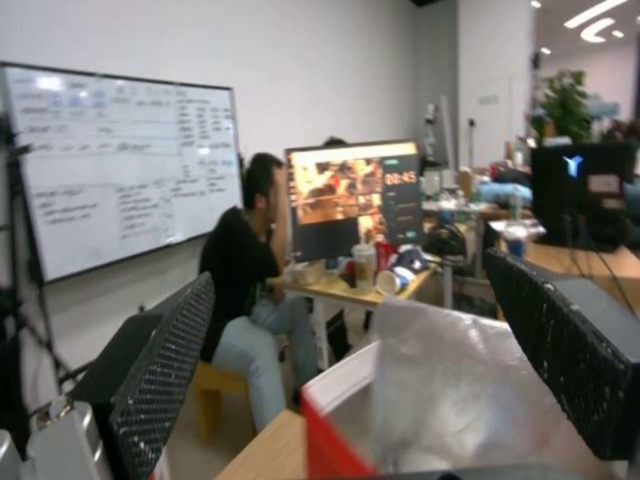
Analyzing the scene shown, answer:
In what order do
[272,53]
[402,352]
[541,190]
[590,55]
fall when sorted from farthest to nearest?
1. [590,55]
2. [272,53]
3. [541,190]
4. [402,352]

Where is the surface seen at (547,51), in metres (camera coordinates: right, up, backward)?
(3.450, 2.205, -4.860)

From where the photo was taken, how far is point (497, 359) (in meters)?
0.33

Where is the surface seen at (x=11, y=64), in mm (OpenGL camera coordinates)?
(-1563, 685, -1614)

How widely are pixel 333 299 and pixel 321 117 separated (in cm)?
268.4

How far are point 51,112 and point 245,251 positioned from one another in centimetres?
125.5

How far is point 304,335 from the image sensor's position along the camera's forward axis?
189.5 cm

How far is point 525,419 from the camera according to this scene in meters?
0.32

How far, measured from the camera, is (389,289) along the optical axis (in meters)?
1.27

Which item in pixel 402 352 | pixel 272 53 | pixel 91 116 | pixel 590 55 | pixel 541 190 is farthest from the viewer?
pixel 590 55

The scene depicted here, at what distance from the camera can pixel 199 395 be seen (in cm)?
183.6

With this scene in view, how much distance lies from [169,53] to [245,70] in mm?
687

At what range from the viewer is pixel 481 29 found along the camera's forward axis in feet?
16.59

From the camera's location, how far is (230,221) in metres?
1.59

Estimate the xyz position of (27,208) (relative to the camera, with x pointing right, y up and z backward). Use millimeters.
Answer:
(-1526, 142, -1657)

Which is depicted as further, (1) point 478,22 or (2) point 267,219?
(1) point 478,22

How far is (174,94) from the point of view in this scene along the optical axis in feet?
7.43

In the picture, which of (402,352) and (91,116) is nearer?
(402,352)

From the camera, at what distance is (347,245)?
54.03 inches

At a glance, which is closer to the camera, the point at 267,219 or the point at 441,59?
the point at 267,219

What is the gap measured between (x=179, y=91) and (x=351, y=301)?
181.0 centimetres

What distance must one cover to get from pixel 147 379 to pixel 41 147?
2.23m

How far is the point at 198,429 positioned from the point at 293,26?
2872mm
